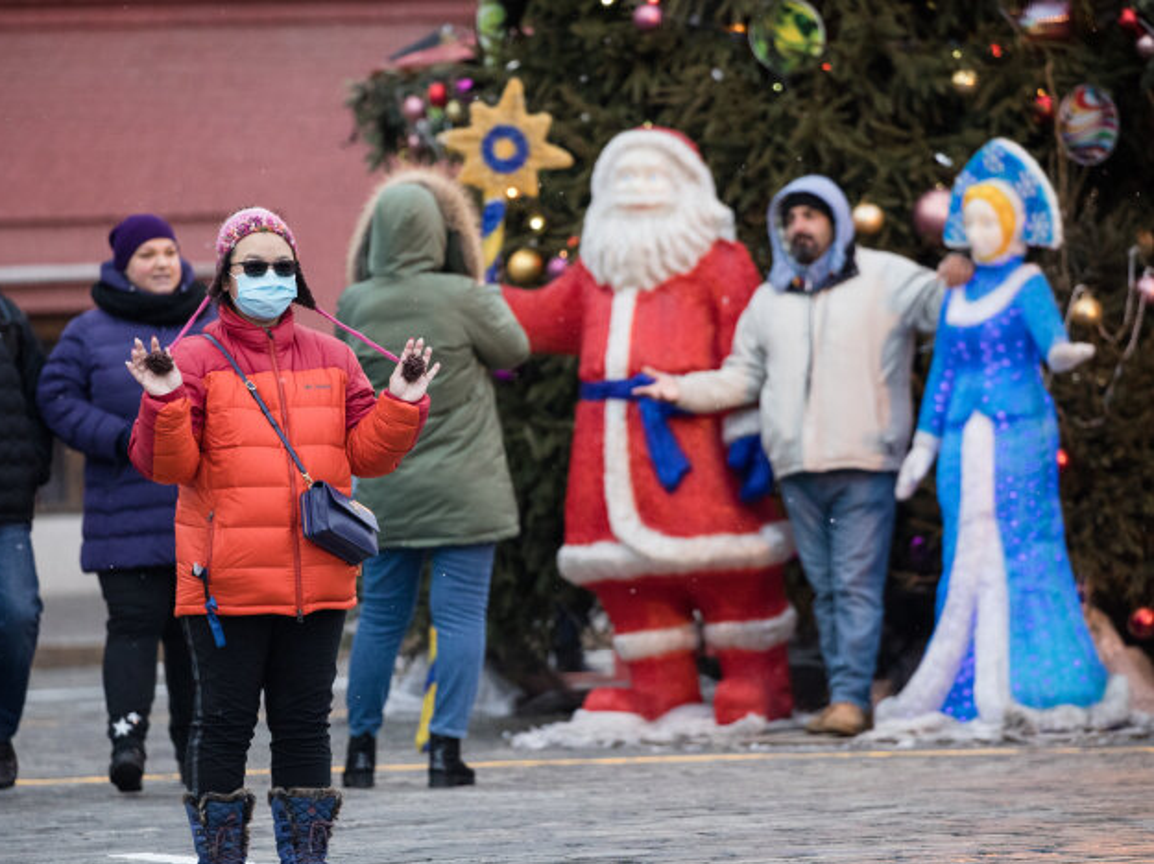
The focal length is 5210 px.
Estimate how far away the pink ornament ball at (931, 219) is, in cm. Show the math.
Edge pixels: (940, 186), (929, 244)
Actual span: about 22.1 cm
Span in pixels = sqrt((940 - 929)^2 + (244 - 186)^2) = 59 px
Depth = focal length * actual span / span in pixels = 5210 * 22.1 / 59 = 1951.5 cm
